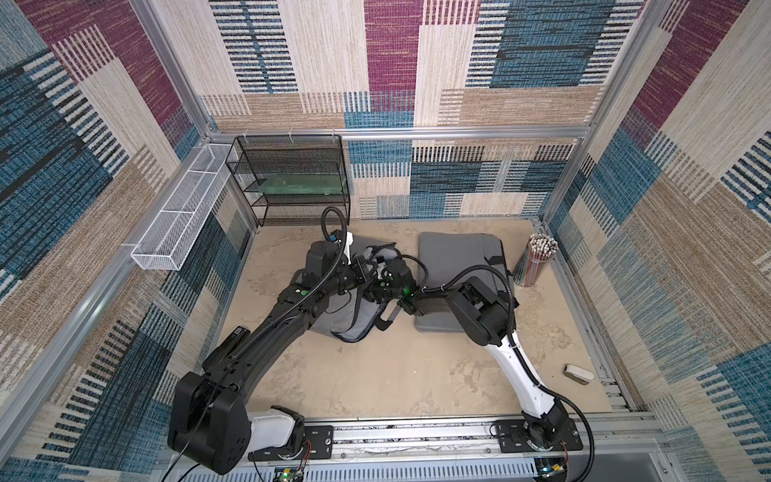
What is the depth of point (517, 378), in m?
0.65
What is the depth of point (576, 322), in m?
0.95
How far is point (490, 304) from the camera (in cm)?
65.3
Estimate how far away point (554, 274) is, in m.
1.07
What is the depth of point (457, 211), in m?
1.26
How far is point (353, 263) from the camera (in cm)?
71.3
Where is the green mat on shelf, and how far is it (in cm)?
(274, 184), 100.4 cm
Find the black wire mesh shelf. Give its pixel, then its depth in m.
(283, 177), 1.033 m
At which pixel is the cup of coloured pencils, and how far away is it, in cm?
(541, 248), 89.9 cm
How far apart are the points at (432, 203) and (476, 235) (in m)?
0.21
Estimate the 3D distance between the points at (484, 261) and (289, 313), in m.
0.73
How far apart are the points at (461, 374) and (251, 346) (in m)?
0.60
